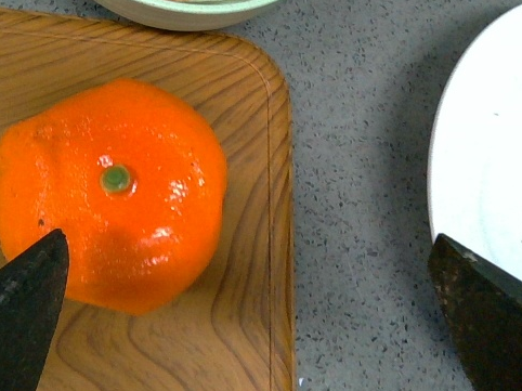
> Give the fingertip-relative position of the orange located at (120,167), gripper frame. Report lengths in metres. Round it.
left by 0.03 / up by 0.01 / forward by 0.02
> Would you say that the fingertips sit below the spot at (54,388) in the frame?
no
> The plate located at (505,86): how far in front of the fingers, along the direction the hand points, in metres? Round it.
0.12
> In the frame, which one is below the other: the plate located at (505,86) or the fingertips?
the fingertips
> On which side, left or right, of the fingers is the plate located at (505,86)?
right
